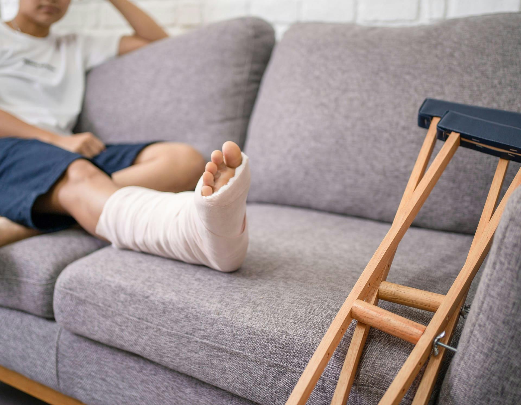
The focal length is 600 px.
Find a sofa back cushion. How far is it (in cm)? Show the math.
Pixel: (181, 86)
Edge pixels: (75, 129), (269, 58)
Apparent size = √((269 − 75)² + (129 − 58)²) = 207 px
True size ≈ 48.0 cm
Distance = focal length × true size ÷ apparent size = 600 × 48.0 ÷ 207 = 139.1 cm
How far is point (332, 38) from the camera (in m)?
1.255
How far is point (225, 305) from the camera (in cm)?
89.7
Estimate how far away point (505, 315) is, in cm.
74.0
